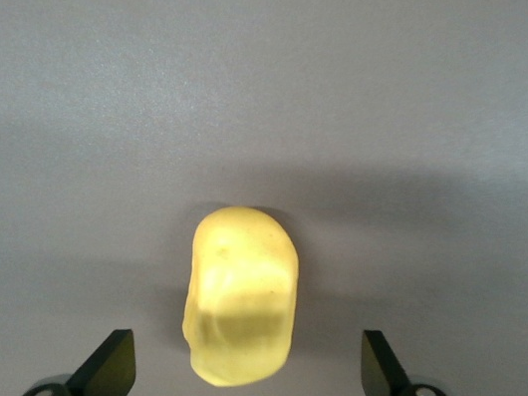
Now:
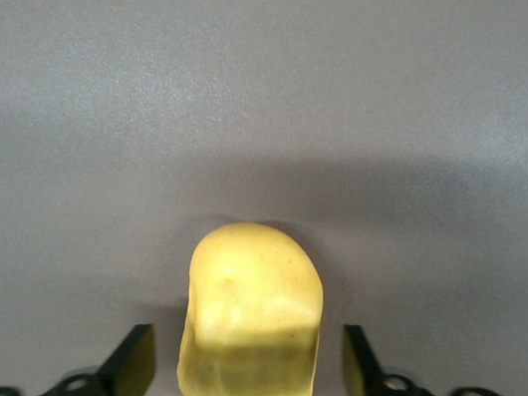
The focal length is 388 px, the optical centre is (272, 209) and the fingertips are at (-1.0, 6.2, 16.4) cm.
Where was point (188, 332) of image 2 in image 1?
[192, 291]
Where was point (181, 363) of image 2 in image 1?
[186, 316]
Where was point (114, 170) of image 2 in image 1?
[131, 165]
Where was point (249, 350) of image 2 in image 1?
[238, 304]
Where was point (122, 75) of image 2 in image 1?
[138, 89]
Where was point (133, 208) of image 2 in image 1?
[146, 197]
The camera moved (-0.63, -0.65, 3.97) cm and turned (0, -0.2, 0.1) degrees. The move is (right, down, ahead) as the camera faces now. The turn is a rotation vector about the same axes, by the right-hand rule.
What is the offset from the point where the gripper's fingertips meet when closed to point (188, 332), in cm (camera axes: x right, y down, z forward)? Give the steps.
Match in image 1: (192, 291)
Lens distortion: small
With the camera's turn undone = (192, 291) rotated by (0, 0.2, -0.1) degrees = (194, 291)
Disparity in y = 291 - 332 = -41 px
Pixels from centre = 291 - 209 = 82 px
Depth = (focal length * move down - pixels from centre * move ahead) / disparity = (388 * (-0.65) - 82 * 3.97) / (-41) = (-252.2 - 325.54) / (-41) = -577.74 / (-41) = 14.1 cm
Right of the camera = (x - centre x) * depth / focal length = (188 - 272) * 14.1 / 388 = -3.1 cm
Down from the camera = (y - centre y) * depth / focal length = (332 - 209) * 14.1 / 388 = 4.5 cm
Offset = (right, down, depth) - fingertips = (-3.1, 4.5, 14.1) - (-1.0, 6.2, 16.4) = (-2.1, -1.7, -2.3) cm
Between the fingers? no
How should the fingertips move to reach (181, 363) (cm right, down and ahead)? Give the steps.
Match in image 1: (186, 316)
Lens distortion: small
With the camera's turn undone = (186, 316) rotated by (0, 0.2, -0.1) degrees = (188, 316)
Disparity in y = 316 - 363 = -47 px
Pixels from centre = 316 - 209 = 107 px
Depth = (focal length * move down - pixels from centre * move ahead) / disparity = (388 * (-0.65) - 107 * 3.97) / (-47) = (-252.2 - 424.79) / (-47) = -676.99 / (-47) = 14.4 cm
Right of the camera = (x - centre x) * depth / focal length = (181 - 272) * 14.4 / 388 = -3.4 cm
Down from the camera = (y - centre y) * depth / focal length = (363 - 209) * 14.4 / 388 = 5.7 cm
Offset = (right, down, depth) - fingertips = (-3.4, 5.7, 14.4) - (-1.0, 6.2, 16.4) = (-2.4, -0.5, -2.0) cm
Between the fingers? maybe
